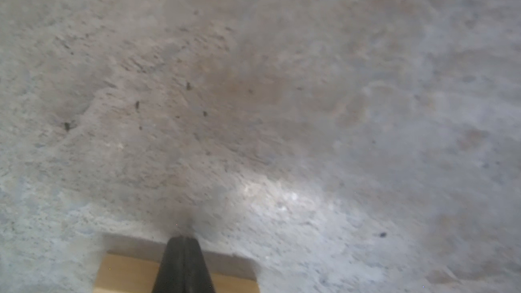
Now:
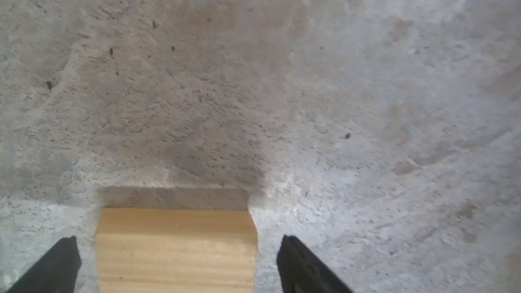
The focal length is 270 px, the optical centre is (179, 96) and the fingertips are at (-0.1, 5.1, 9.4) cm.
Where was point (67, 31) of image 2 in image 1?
[93, 77]
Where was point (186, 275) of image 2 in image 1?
out of view
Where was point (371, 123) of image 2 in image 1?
[413, 227]
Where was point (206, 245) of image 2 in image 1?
out of view
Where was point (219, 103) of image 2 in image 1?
[246, 176]
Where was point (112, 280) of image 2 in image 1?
out of view
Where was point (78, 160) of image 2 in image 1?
[87, 203]
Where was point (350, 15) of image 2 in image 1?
[415, 113]
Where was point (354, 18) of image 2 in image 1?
[419, 117]
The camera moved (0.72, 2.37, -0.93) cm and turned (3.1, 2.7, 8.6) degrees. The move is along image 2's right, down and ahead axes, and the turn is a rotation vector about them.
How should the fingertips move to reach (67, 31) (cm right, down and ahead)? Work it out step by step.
Match in image 1: (93, 77)
Lens distortion: small
Without the rotation = (93, 77) rotated by (-3.1, -2.7, -8.6) degrees = (78, 106)
Parallax in y = 106 - 31 = 75 px
Pixels from centre = 106 - 96 = 10 px
Depth = (focal length × move down - pixels from centre × move ahead) / parallax = (270 × 2.37 - 10 × (-0.93)) / 75 = (639.9 - (-9.3)) / 75 = 649.2 / 75 = 8.7 cm
Right of the camera = (x - centre x) × depth / focal length = (67 - 179) × 8.7 / 270 = -3.6 cm
Down from the camera = (y - centre y) × depth / focal length = (31 - 96) × 8.7 / 270 = -2.1 cm
From the fingertips = (right, down, depth) - fingertips = (-3.6, -2.1, 8.7) - (-0.1, 5.1, 9.4) = (-3.5, -7.2, -0.7) cm
Would closing now pinch that exact spot? no
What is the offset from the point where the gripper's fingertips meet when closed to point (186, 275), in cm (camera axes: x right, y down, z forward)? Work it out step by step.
Match in image 1: out of view, so can't triangulate
Estimated depth ≈ 10.1 cm
Right of the camera ≈ 0.3 cm
Down from the camera ≈ 6.2 cm
From the fingertips = (right, down, depth) - fingertips = (0.3, 6.2, 10.1) - (-0.1, 5.1, 9.4) = (0.4, 1.1, 0.7) cm
Would closing now pinch that exact spot? maybe
